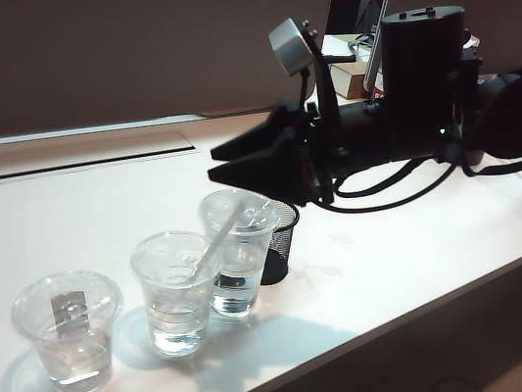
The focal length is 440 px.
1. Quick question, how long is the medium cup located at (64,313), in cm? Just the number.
12.3
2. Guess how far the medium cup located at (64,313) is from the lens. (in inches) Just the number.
16.7
